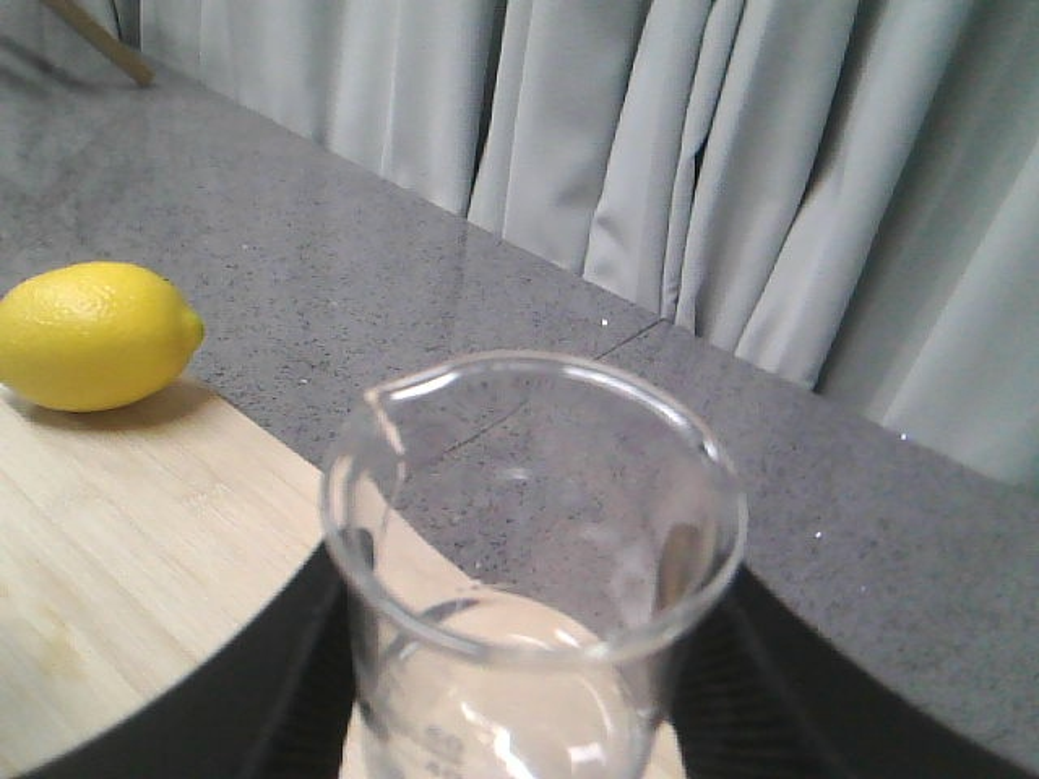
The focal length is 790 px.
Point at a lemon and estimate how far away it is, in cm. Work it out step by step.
Location: (99, 333)
Opposite edges: (102, 262), (102, 409)
Span in pixels = 409 - 262 = 147 px
Physical span ≈ 6.5 cm
Distance from the camera = focal length * physical span / span in pixels = 790 * 6.5 / 147 = 34.9 cm
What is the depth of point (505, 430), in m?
0.11
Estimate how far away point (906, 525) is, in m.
0.46
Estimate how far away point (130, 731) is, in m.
0.07
